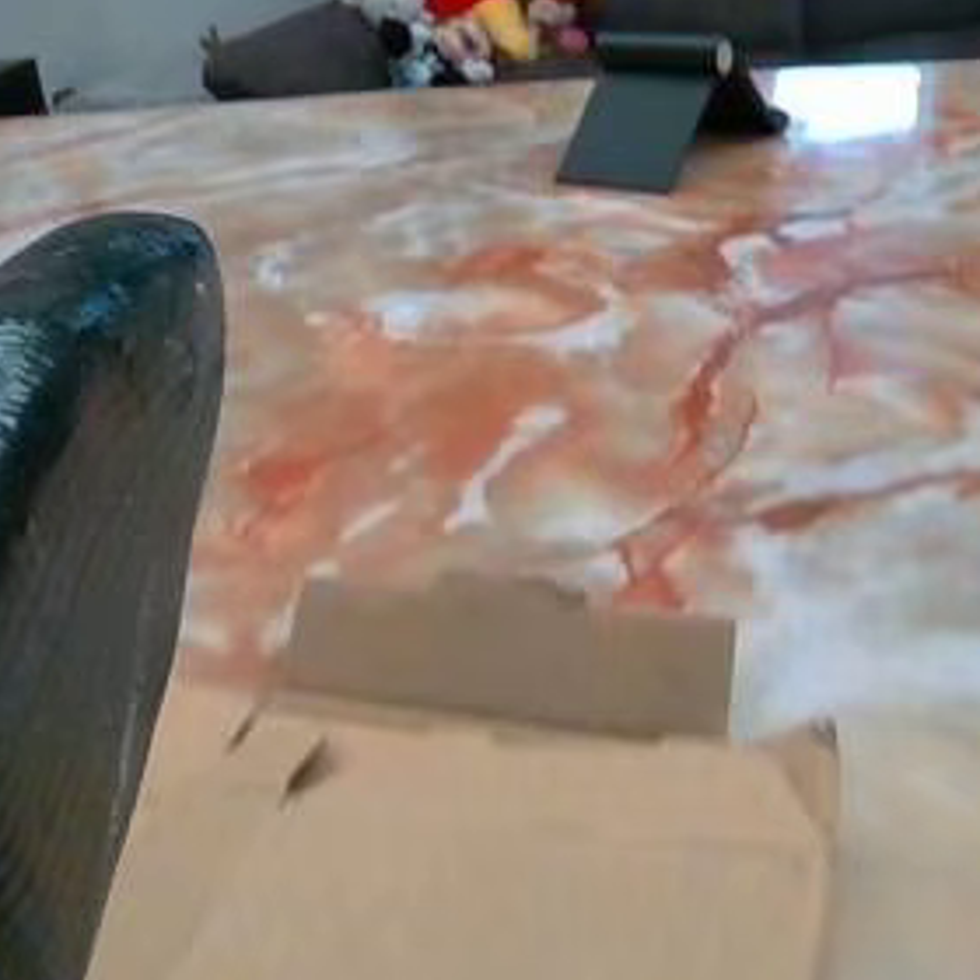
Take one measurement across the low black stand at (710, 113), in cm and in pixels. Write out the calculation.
Physical size: about 10.2 cm
Opposite edges: (586, 113), (782, 113)
Apparent size = 782 - 586 = 196 px
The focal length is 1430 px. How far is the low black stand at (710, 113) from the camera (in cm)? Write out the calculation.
Distance = focal length * physical size / apparent size = 1430 * 10.2 / 196 = 74.4 cm
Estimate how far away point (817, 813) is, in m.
0.27
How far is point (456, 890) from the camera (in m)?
0.26
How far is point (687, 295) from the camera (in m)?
0.53
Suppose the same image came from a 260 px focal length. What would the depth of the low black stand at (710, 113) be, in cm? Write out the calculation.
Distance = focal length * physical size / apparent size = 260 * 10.2 / 196 = 13.5 cm
